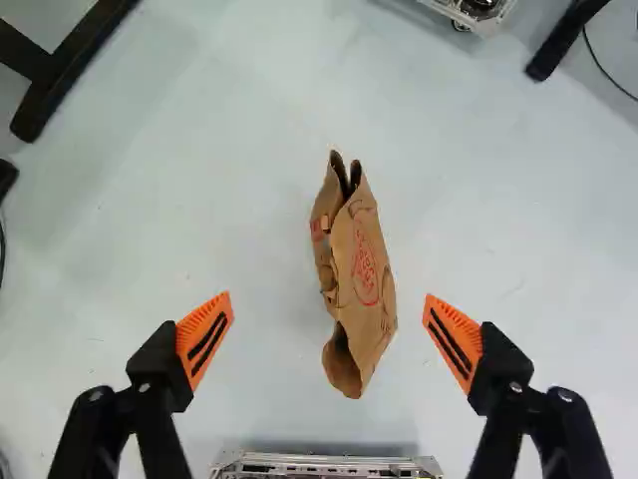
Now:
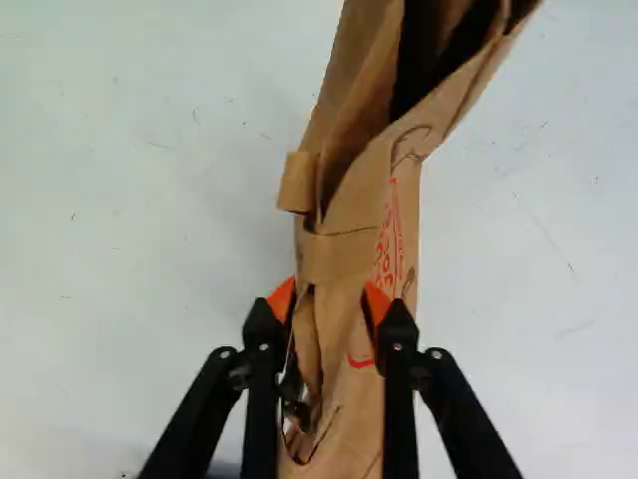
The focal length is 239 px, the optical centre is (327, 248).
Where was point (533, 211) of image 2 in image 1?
[449, 222]
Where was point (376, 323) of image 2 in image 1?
on the gripper
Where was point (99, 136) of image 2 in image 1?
[206, 229]
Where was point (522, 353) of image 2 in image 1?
[478, 314]
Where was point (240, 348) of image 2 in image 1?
[293, 341]
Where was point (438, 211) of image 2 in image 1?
[393, 233]
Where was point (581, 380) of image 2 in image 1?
[532, 328]
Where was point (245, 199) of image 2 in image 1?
[285, 247]
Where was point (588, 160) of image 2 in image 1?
[471, 188]
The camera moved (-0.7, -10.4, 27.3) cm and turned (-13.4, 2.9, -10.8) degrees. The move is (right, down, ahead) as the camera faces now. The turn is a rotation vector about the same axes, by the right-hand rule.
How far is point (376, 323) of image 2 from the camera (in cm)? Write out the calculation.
Same point in image 1: it moves with the camera, so can't triangulate
Depth by eye ~ 14.0 cm
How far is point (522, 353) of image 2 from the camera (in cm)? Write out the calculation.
Same point in image 1: (478, 314)
Lens distortion: small
Without the rotation = (478, 314) rotated by (13.4, -2.9, 10.8) degrees = (446, 280)
Parallax in x = 446 - 522 = -76 px
Pixels from centre = 446 - 327 = 119 px
Depth = (focal length * move right - pixels from centre * move ahead) / parallax = (239 * (-0.7) - 119 * 27.3) / (-76) = (-167.3 - 3248.7) / (-76) = -3416 / (-76) = 44.9 cm
